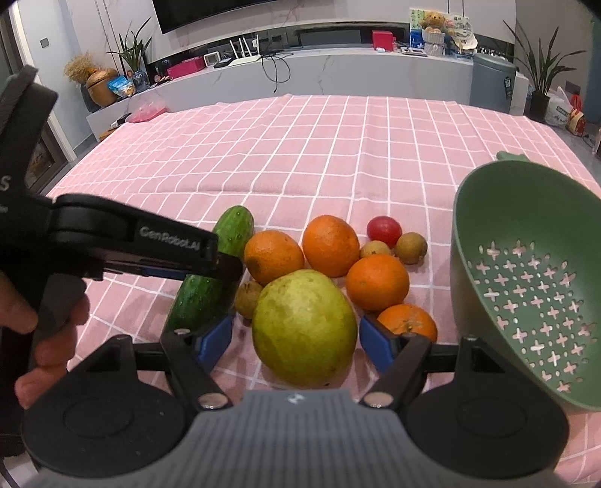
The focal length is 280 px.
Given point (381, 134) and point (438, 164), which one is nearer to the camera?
point (438, 164)

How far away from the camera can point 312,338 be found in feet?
0.473

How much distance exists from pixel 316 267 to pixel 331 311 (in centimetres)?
6.3

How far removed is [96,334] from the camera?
22.1 centimetres

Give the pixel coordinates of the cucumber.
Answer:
(210, 277)

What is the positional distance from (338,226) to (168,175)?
305 millimetres

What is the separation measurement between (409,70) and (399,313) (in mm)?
1632

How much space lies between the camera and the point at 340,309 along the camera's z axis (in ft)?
0.506

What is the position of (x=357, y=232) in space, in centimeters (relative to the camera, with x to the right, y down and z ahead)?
(5.5, -2.0, 25.4)

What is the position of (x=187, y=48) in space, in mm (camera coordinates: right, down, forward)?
(-821, -1539, 1567)

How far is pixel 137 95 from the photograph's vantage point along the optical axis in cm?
167.3

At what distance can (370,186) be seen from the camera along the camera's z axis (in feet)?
0.964

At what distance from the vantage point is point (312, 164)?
338 mm

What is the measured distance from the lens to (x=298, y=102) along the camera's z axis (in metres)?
0.503

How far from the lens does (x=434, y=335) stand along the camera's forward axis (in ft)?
0.510

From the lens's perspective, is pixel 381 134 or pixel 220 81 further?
pixel 220 81

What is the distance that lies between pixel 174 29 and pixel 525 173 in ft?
7.276

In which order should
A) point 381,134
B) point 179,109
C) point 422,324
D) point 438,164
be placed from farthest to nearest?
point 179,109 → point 381,134 → point 438,164 → point 422,324

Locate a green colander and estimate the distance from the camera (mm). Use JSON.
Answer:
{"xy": [526, 270], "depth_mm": 194}

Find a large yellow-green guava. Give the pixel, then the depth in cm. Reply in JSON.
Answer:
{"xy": [304, 329], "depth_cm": 14.6}
